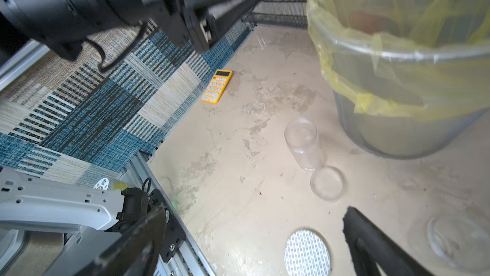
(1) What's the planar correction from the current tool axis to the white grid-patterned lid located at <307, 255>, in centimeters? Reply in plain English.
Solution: The gripper should go 9.6 cm to the right and 28.2 cm down.
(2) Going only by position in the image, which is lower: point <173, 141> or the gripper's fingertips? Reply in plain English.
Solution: In the image, the gripper's fingertips appear lower than point <173, 141>.
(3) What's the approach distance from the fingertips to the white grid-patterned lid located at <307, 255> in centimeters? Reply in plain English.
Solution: I'd say 13.6 cm.
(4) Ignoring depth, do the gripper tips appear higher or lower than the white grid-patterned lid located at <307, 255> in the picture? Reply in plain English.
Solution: The gripper tips are higher in the picture.
